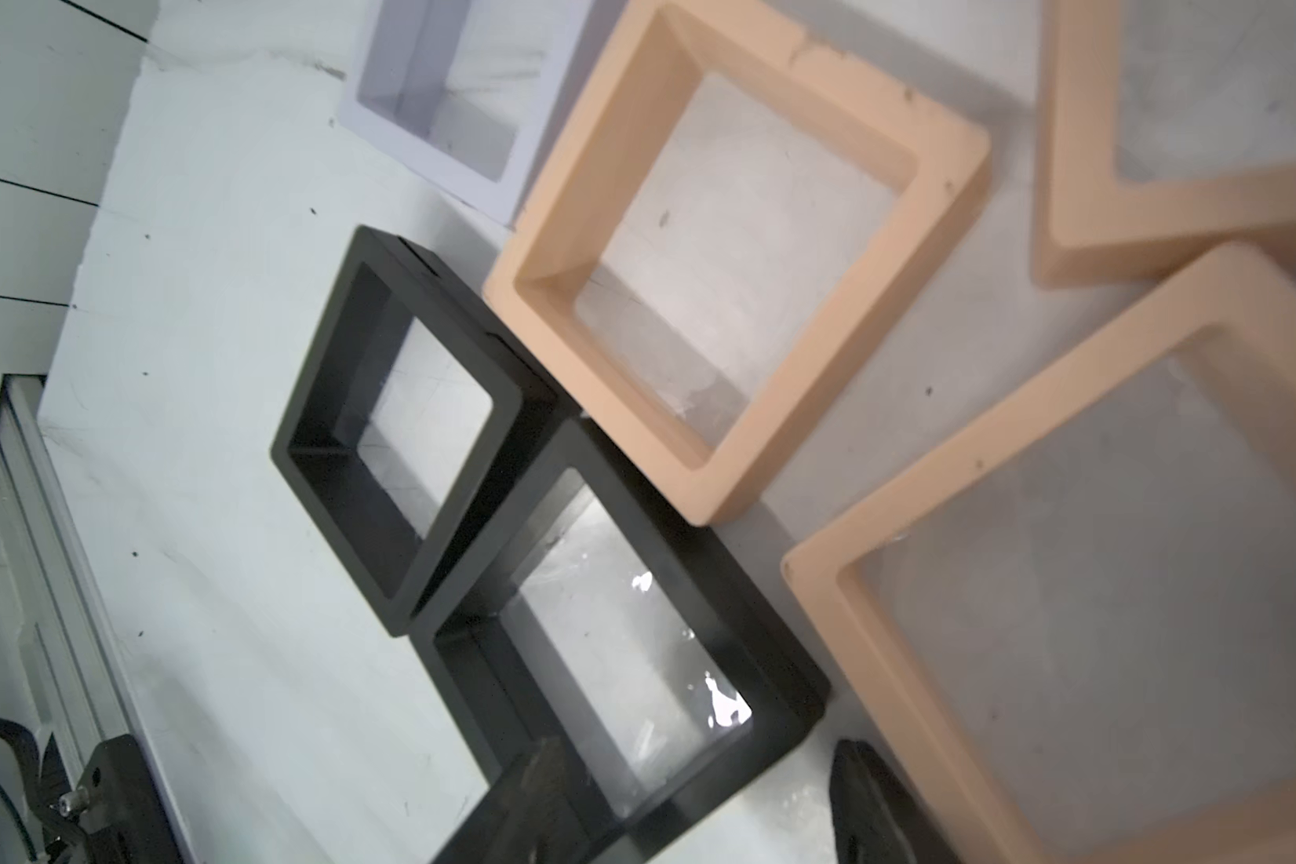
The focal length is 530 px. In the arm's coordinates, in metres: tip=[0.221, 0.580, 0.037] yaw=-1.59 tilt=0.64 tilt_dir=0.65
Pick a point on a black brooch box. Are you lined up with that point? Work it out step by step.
Black brooch box: at (615, 621)
Where the gripper would land if lowered vertically: (701, 770)
Error right in the image ≈ -0.029 m
Error up in the image ≈ 0.018 m
Image right, in the arm's axes = (cos(yaw), sin(yaw)) = (cos(-1.59), sin(-1.59)) = (-0.019, -1.000)
Image up, in the arm's axes = (-sin(yaw), cos(yaw)) = (1.000, -0.019)
Move = error right · image right + error up · image up = -0.029 · (-0.019, -1.000) + 0.018 · (1.000, -0.019) = (0.019, 0.029) m
Target = tip + move = (0.221, 0.580) + (0.019, 0.029) = (0.240, 0.609) m
Length of the move = √(0.019² + 0.029²) = 0.035 m
Lined up (within 0.02 m)? 0.035 ≥ 0.02, so no
